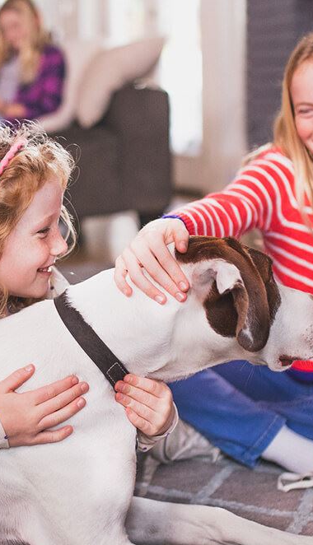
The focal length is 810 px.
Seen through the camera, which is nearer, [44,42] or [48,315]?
[48,315]

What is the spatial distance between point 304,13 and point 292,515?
3.72 meters

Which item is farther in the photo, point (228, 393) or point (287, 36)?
point (287, 36)

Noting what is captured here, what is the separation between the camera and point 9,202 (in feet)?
5.01

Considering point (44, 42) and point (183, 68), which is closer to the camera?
point (44, 42)

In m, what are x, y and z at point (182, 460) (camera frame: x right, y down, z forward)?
(0.06, 0.47, 2.01)

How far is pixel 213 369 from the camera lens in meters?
2.02

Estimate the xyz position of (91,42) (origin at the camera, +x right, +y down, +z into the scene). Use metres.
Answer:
(-0.37, -1.30, 4.63)

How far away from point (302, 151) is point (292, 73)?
202mm

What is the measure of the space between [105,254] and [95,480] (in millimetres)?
3058

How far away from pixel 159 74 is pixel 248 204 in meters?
5.24

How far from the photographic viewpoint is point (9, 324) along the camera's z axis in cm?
140

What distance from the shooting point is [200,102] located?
6415mm

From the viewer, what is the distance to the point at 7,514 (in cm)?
139

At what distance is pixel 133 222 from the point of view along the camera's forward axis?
17.9ft

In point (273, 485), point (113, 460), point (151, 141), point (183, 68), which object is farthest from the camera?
point (183, 68)

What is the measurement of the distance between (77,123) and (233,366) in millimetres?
2734

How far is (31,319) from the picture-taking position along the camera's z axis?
4.53ft

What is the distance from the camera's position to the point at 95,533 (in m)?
1.30

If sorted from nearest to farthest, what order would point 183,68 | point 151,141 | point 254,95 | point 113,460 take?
1. point 113,460
2. point 151,141
3. point 254,95
4. point 183,68

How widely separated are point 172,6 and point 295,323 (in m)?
5.72

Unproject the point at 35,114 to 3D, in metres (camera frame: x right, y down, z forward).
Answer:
(-0.67, -0.89, 4.57)

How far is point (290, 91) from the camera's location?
6.73ft
